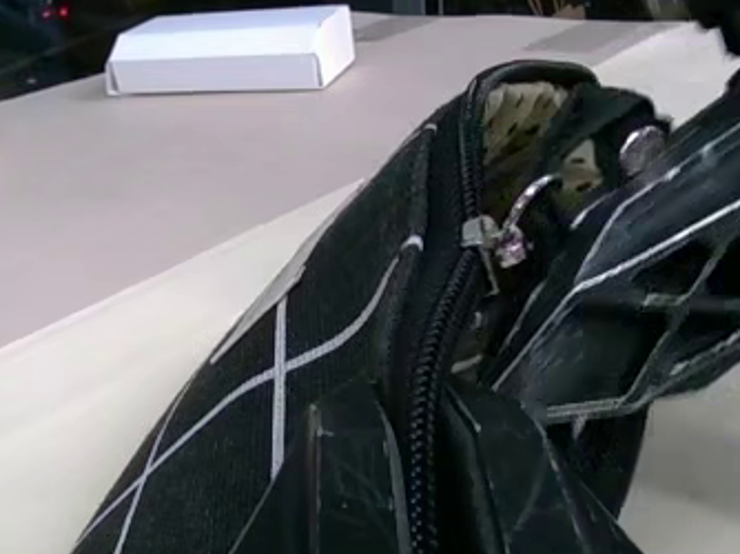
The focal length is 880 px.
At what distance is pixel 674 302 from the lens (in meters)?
0.110

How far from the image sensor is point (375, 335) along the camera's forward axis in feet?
0.339

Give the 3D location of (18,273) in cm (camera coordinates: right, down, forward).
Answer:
(-15.0, -0.1, 36.5)

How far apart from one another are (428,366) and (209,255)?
0.277 metres

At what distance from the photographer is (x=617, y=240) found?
0.365 ft

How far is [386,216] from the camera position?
0.404 feet

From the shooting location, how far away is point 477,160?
0.123 m

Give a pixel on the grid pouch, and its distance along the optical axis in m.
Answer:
(224,501), 0.108 m

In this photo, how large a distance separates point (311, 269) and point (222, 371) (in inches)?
0.86

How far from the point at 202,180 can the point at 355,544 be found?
413 mm

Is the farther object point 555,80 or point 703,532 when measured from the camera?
point 703,532

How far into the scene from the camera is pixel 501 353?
0.364 feet

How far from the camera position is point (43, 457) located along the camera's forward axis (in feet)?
0.767

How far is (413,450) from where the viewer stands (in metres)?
0.081

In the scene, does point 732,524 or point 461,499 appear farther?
point 732,524

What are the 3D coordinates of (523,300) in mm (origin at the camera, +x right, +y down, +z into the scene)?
(20, 3, 115)

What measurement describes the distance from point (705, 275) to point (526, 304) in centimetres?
2.2

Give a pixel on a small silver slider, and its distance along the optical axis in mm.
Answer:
[508, 242], 115 mm

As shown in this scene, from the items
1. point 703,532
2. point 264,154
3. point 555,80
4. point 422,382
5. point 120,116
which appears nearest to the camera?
point 422,382
